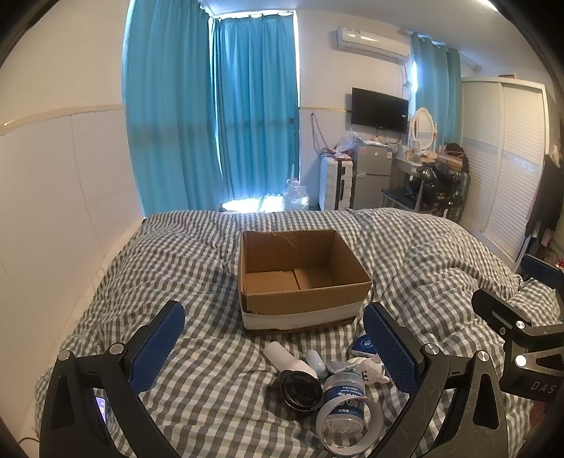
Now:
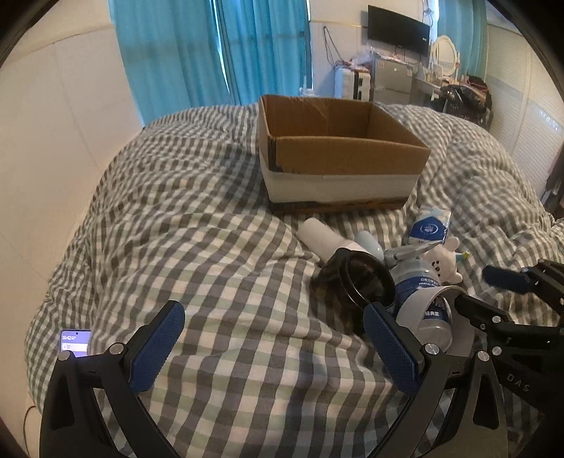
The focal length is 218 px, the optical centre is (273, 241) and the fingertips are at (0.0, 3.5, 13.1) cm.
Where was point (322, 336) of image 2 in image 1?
[268, 420]
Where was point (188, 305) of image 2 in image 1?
[191, 399]
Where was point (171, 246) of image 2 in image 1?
[177, 361]
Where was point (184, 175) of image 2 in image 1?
[182, 301]
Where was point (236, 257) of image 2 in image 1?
[219, 371]
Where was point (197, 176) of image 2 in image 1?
[192, 303]
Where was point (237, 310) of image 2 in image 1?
[219, 404]
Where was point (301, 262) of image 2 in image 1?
[262, 375]
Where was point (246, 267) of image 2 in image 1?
[225, 378]
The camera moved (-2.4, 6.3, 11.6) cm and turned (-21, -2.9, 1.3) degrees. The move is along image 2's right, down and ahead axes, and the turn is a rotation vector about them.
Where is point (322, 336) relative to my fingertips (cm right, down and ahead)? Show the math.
In image 1: (268, 420)
Lens distortion: too large to triangulate
Depth by eye ≈ 13.9 cm
Right of the camera ≈ 3.4 cm
Down from the camera ≈ 6.7 cm
From the fingertips = (right, down, depth) − fingertips = (3.4, 6.7, 13.9) − (0.0, 3.5, 13.1) = (3.4, 3.2, 0.8) cm
Is that point where the fingertips would close? no
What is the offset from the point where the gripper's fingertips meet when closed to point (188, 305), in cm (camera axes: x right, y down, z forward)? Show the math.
In image 1: (191, 399)
Lens distortion: too large to triangulate
Depth by eye ≈ 13.7 cm
Right of the camera ≈ -5.9 cm
Down from the camera ≈ 4.4 cm
From the fingertips = (right, down, depth) − fingertips = (-5.9, 4.4, 13.7) − (0.0, 3.5, 13.1) = (-5.9, 0.9, 0.6) cm
Is that point where the fingertips would close? no
